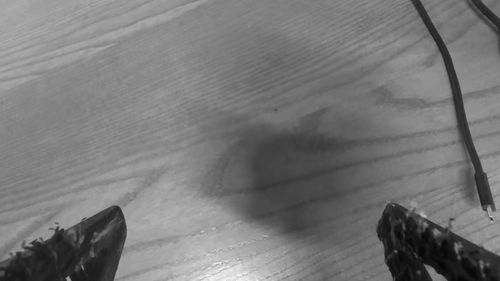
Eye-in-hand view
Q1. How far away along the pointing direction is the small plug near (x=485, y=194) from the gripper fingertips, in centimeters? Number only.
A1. 7.5

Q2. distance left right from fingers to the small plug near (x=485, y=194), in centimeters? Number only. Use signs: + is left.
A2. -16.8

